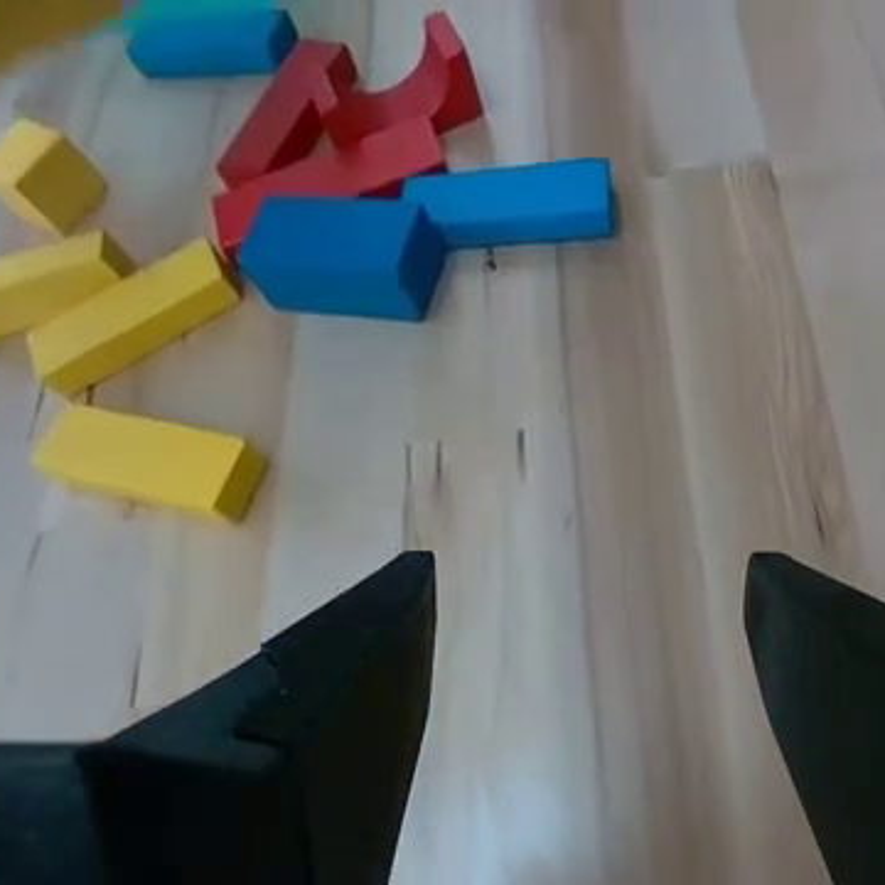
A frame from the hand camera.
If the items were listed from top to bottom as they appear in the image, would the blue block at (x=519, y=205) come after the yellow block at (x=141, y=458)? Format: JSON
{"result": "no"}
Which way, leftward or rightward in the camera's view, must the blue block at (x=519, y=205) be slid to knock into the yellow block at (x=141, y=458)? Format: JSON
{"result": "leftward"}
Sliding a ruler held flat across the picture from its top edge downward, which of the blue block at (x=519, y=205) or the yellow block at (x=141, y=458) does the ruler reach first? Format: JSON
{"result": "the blue block"}
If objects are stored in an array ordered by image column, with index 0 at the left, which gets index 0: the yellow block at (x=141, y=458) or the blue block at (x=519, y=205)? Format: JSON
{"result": "the yellow block"}
